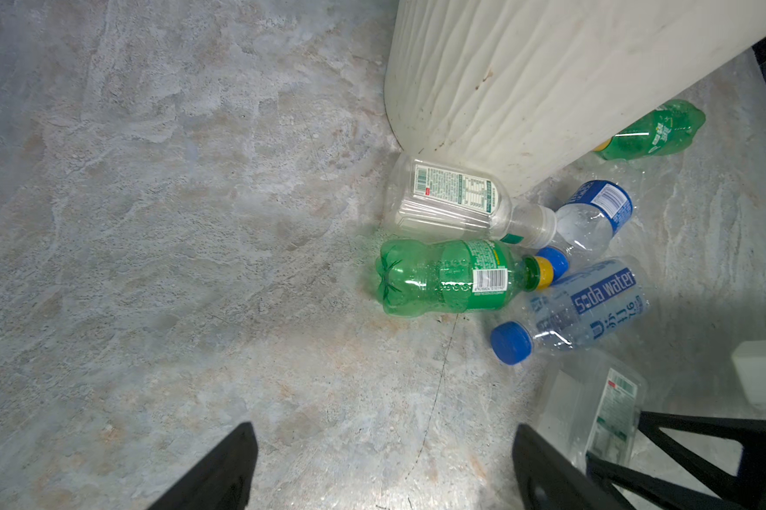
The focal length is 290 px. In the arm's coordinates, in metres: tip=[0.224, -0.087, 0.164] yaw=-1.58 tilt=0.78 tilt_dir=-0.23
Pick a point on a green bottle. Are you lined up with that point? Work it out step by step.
Green bottle: pixel (661, 133)
Spot straight below the gripper: (338, 391)
Offset right in the picture ~ 0.355 m
Offset up in the picture ~ 0.257 m
Picture right, in the arm's axes = (cos(yaw), sin(yaw)) = (cos(-1.58), sin(-1.58)) = (-0.009, -1.000)
Picture up, in the arm's axes = (-sin(yaw), cos(yaw)) = (1.000, -0.009)
Move = offset right * picture right + offset up * picture up = 0.355 * (-0.009, -1.000) + 0.257 * (1.000, -0.009) = (0.254, -0.357) m
Goal = tip + move = (0.224, -0.087) + (0.254, -0.357) = (0.478, -0.444) m
Distance to move = sqrt(0.254**2 + (-0.357)**2) = 0.438 m
Lined up (within 0.02 m)? 0.438 >= 0.02, so no
